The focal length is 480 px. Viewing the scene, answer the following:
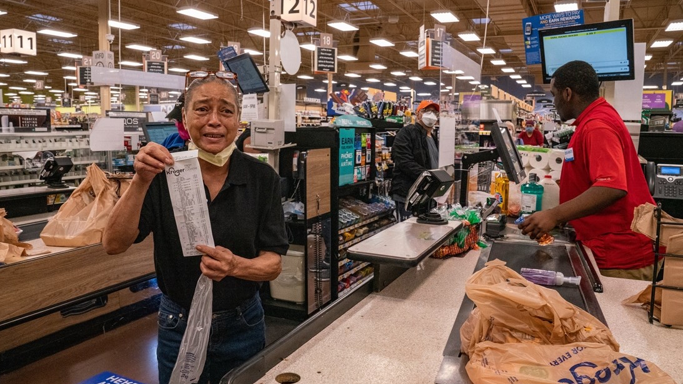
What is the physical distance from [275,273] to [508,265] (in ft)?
3.76

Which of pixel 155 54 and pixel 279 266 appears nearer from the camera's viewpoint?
pixel 279 266

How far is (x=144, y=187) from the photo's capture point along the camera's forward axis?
1.43m

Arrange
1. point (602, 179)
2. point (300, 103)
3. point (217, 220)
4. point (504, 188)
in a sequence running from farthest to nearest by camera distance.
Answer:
point (300, 103) → point (504, 188) → point (602, 179) → point (217, 220)

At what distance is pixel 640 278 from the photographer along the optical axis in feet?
7.30

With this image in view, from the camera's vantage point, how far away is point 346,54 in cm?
2194

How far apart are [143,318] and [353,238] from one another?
2093 mm

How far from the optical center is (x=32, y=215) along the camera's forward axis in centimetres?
439

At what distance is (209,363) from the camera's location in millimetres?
1703

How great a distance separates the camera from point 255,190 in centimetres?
165

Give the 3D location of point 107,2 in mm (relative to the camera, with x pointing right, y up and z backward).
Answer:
(-5712, 4642, -11691)

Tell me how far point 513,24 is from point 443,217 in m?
12.7

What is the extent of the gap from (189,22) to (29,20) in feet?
20.3

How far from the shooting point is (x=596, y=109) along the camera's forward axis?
222 centimetres

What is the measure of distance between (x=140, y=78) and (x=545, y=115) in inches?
441

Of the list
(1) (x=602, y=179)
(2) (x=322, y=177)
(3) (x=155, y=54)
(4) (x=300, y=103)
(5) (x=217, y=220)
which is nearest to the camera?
(5) (x=217, y=220)

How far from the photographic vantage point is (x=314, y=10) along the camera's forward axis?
6073mm

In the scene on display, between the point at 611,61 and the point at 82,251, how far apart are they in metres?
3.39

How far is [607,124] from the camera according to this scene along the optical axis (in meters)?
2.09

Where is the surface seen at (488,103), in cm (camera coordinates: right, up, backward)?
(364, 219, -1192)

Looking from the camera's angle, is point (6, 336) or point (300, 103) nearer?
point (6, 336)

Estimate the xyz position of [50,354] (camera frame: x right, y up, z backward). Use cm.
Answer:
(-220, -123, -363)
